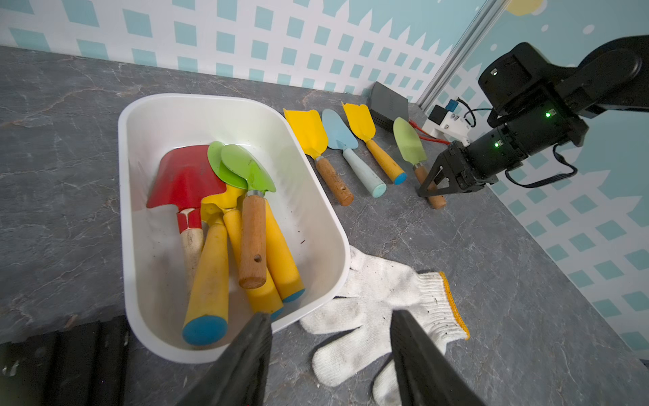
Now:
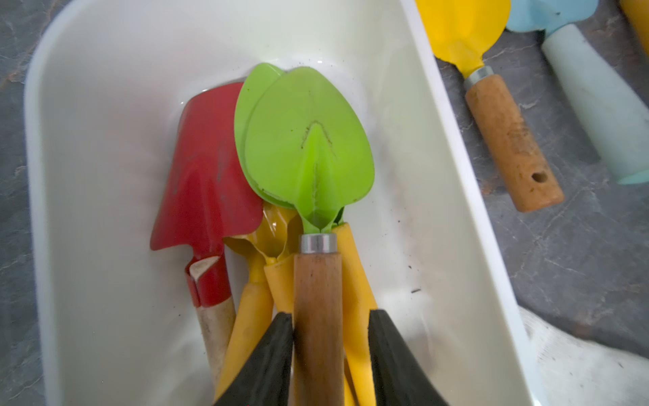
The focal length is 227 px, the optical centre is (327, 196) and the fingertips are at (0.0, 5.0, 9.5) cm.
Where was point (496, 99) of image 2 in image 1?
[326, 165]
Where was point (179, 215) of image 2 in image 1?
[172, 190]
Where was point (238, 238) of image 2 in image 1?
[208, 202]
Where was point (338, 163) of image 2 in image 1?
[261, 174]
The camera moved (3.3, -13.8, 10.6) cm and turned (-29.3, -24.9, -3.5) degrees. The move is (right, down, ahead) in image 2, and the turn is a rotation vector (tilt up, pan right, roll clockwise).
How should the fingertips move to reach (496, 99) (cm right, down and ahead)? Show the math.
Match in image 1: (326, 165)
Lens distortion: small
Without the rotation = (326, 165) rotated by (29.3, 24.9, 3.5) degrees = (455, 13)
Shift in y = 13 - 99 = -86 px
Pixels from centre = 13 - 196 = -183 px
Depth = (focal length * move down - pixels from centre * move ahead) / shift = (227 * (-13.8) - (-183) * 10.6) / (-86) = (-3132.6 - (-1939.8)) / (-86) = -1192.8 / (-86) = 13.9 cm
Right of the camera: about 10.4 cm
Down from the camera: about -5.5 cm
From the fingertips = (right, down, depth) - fingertips = (10.4, -5.5, 13.9) - (0.0, 5.0, 9.5) = (10.4, -10.5, 4.4) cm
Is that point where the fingertips would close? no
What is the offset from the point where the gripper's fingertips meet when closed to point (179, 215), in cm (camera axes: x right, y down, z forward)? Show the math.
Match in image 1: (172, 190)
Lens distortion: small
Without the rotation = (172, 190) rotated by (29.3, 24.9, 3.5) degrees = (282, 65)
Shift in y = 65 - 215 = -150 px
Pixels from centre = 65 - 196 = -131 px
Depth = (focal length * move down - pixels from centre * move ahead) / shift = (227 * (-13.8) - (-131) * 10.6) / (-150) = (-3132.6 - (-1388.6)) / (-150) = -1744 / (-150) = 11.6 cm
Right of the camera = (x - centre x) * depth / focal length = (179 - 327) * 11.6 / 227 = -7.6 cm
Down from the camera = (y - centre y) * depth / focal length = (215 - 196) * 11.6 / 227 = 1.0 cm
From the fingertips = (right, down, depth) - fingertips = (-7.6, 1.0, 11.6) - (0.0, 5.0, 9.5) = (-7.6, -4.0, 2.1) cm
Is that point where the fingertips would close? no
